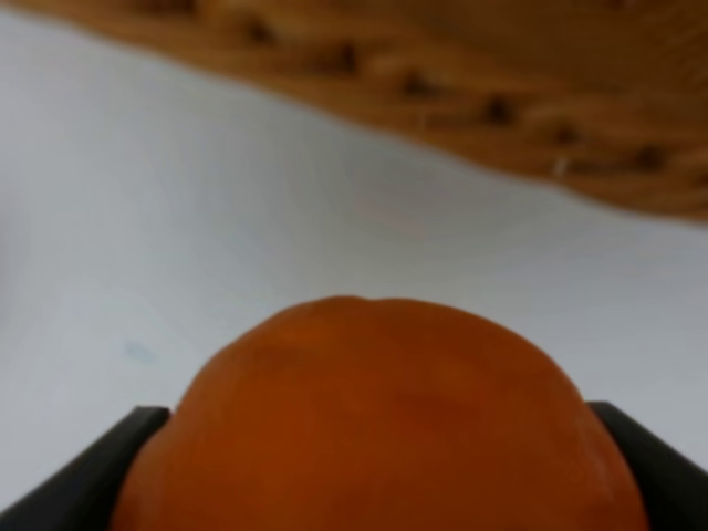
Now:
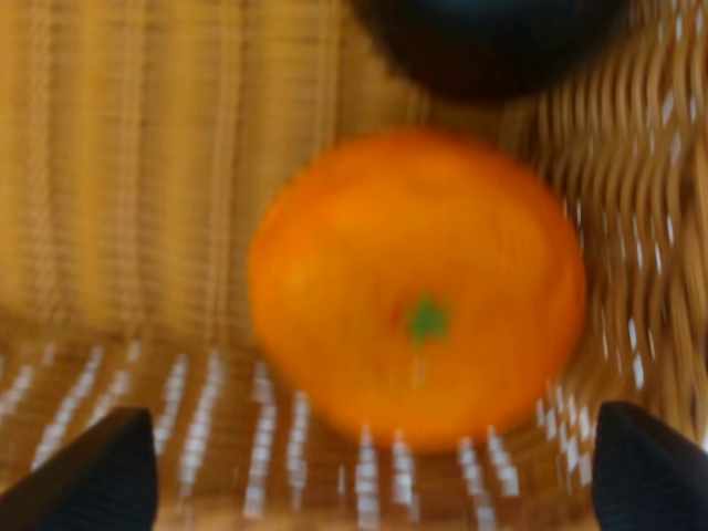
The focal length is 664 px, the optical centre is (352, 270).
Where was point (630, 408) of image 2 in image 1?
on the gripper
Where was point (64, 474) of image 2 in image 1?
on the gripper
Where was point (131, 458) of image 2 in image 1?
on the gripper
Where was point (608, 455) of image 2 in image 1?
on the gripper
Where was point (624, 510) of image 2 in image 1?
on the gripper
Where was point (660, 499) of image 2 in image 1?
on the gripper
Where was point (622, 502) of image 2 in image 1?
on the gripper
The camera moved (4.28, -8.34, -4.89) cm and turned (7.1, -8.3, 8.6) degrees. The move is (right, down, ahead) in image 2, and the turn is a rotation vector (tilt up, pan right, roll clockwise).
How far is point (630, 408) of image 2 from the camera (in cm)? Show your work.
Match in image 1: it moves with the camera, so can't triangulate
Depth by eye ≈ 11.2 cm
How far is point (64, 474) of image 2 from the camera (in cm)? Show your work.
Match in image 1: it moves with the camera, so can't triangulate
Depth by eye ≈ 9.3 cm
